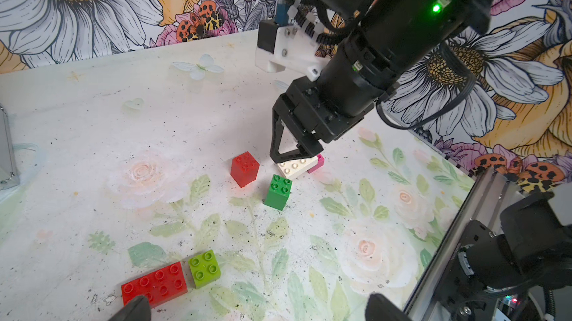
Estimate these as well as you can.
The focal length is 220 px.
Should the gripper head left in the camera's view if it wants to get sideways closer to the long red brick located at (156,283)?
Yes.

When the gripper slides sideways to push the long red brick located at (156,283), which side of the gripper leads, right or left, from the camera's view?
Left.

